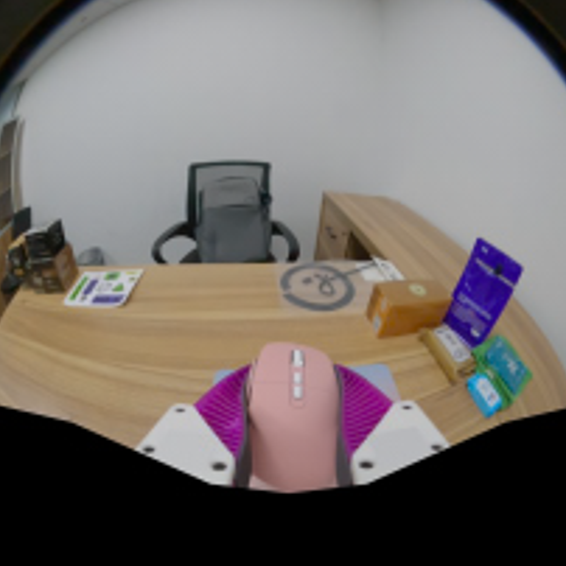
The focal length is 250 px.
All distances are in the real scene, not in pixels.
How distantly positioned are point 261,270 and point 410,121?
1.252 m

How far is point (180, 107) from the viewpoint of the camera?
1.154 m

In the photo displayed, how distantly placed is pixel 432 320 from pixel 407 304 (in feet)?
0.314

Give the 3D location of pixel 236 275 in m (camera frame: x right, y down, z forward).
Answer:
(-0.102, -0.015, 0.538)

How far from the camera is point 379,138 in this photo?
1394 mm

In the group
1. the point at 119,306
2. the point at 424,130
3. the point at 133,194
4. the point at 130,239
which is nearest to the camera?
the point at 119,306

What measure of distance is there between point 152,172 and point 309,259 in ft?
4.361

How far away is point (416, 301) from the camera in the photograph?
36.9 cm

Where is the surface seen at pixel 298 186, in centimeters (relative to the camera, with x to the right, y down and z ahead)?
(10.2, -65.1, 156.5)

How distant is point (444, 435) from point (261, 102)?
1.699 m

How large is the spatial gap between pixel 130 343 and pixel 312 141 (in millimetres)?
1527

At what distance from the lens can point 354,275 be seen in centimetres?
56.4

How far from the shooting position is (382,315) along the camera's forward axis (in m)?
0.382

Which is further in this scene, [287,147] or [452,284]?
[287,147]

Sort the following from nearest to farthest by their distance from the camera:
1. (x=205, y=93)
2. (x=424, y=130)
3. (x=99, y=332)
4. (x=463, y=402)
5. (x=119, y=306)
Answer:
(x=463, y=402) → (x=99, y=332) → (x=119, y=306) → (x=424, y=130) → (x=205, y=93)

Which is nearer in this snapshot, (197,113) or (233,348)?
(233,348)

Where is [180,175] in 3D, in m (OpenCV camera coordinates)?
(-0.687, -0.709, 1.418)

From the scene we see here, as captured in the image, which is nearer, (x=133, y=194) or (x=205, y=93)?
(x=205, y=93)

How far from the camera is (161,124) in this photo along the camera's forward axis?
1193 mm

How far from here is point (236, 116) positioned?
1251 millimetres

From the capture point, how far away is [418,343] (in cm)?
38.8

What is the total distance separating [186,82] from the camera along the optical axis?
105.4 cm

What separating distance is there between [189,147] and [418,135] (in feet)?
4.544
